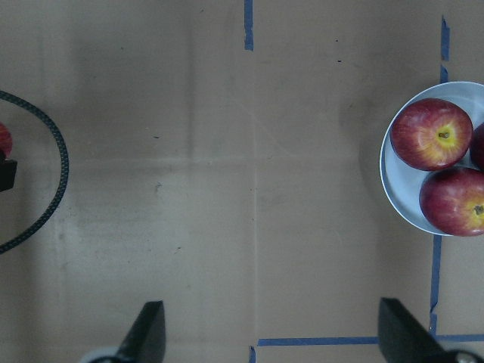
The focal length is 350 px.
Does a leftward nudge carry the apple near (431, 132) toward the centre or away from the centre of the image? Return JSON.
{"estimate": "toward the centre"}
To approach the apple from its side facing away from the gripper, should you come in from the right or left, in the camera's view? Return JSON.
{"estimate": "right"}
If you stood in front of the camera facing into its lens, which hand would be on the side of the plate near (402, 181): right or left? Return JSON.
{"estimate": "left"}
